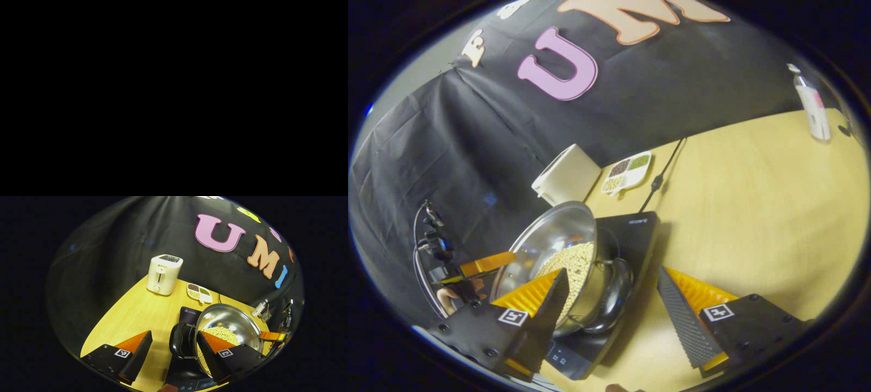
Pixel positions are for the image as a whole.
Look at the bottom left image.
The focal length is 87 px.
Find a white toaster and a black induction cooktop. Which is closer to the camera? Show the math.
White toaster: at (164, 274), depth ≈ 31.4 cm
Black induction cooktop: at (187, 315), depth ≈ 25.6 cm
Depths: 25.6 < 31.4
Answer: black induction cooktop
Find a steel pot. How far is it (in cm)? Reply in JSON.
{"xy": [231, 318], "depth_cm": 23.9}
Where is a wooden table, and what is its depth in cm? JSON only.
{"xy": [135, 313], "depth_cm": 25.3}
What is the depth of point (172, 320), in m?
0.276
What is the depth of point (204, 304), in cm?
41.2
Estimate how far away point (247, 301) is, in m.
0.550
